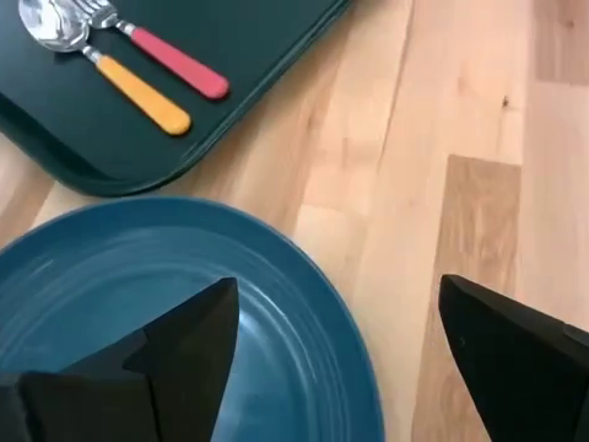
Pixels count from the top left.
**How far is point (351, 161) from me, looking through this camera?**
27.3 centimetres

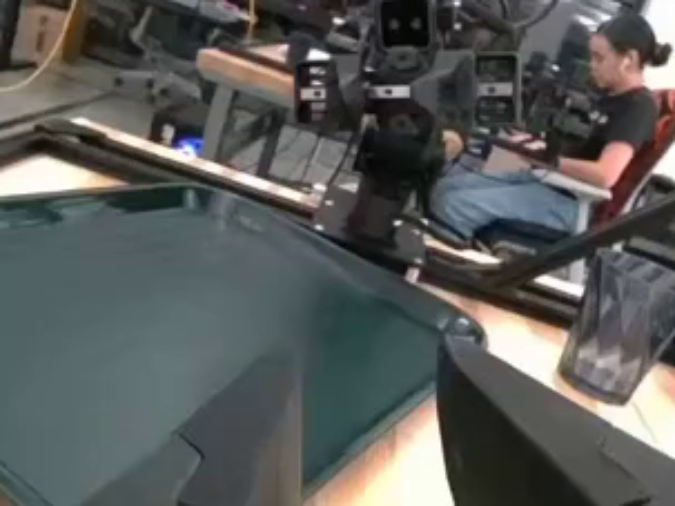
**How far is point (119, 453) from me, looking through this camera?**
37.0 centimetres

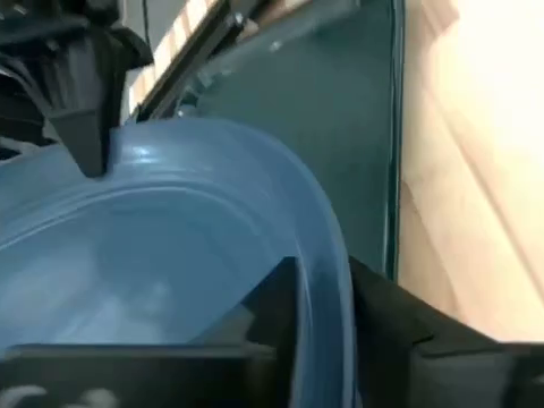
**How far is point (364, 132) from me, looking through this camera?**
30.7 centimetres

